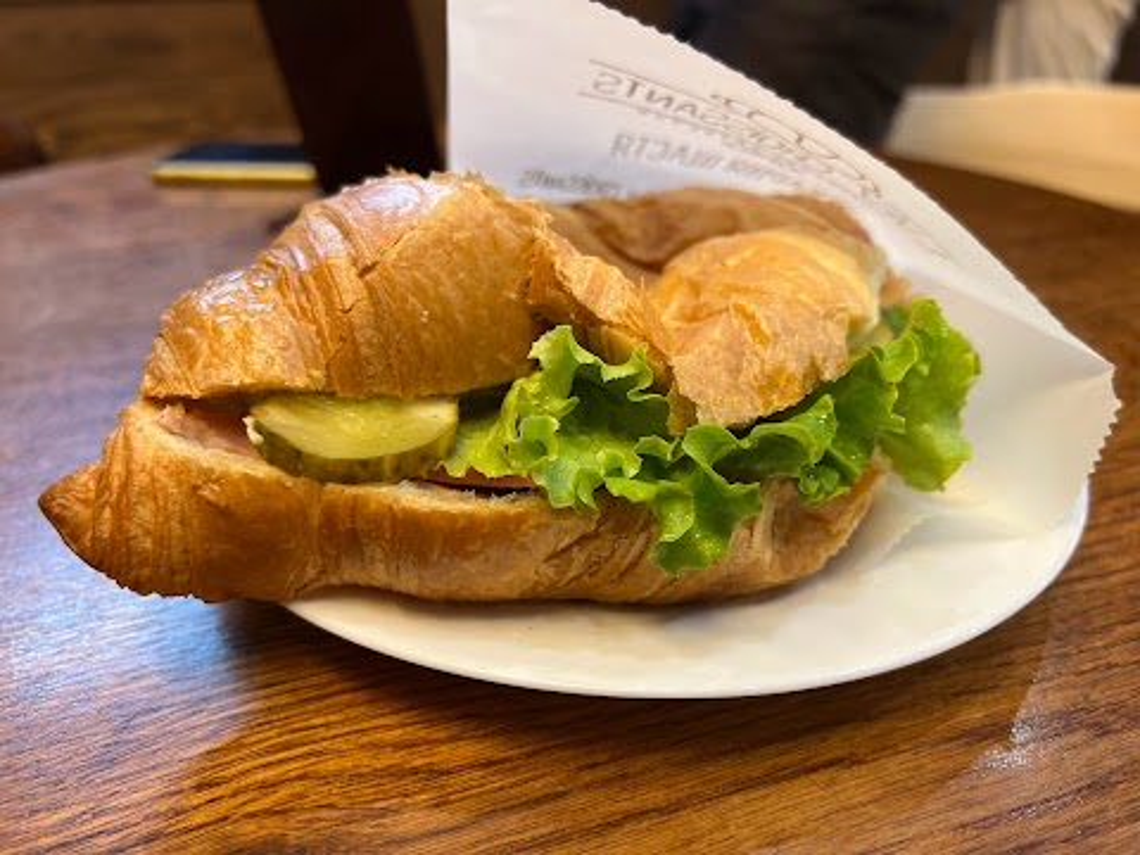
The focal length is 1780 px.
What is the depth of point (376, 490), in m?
0.328
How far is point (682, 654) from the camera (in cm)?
32.7
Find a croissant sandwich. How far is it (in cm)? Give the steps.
Location: (526, 402)
Edges: (48, 488), (974, 359)
Size in the image = sqrt((974 - 48)^2 + (488 - 359)^2) = 935 px
Actual size: about 17.2 cm
Distance = focal length * actual size / size in the image = 1780 * 17.2 / 935 = 32.7 cm
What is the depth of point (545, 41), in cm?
37.5
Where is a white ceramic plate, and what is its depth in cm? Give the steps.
Location: (730, 637)
Edges: (302, 616), (1058, 573)
Size in the image = sqrt((1058 - 302)^2 + (616 - 573)^2) = 757 px
Actual size: about 14.1 cm
Distance = focal length * actual size / size in the image = 1780 * 14.1 / 757 = 33.2 cm
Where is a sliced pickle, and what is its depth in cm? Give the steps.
Location: (352, 435)
Edges: (248, 431), (454, 438)
Size in the image = sqrt((454 - 248)^2 + (438 - 431)^2) = 206 px
Actual size: about 3.8 cm
Distance = focal length * actual size / size in the image = 1780 * 3.8 / 206 = 32.8 cm
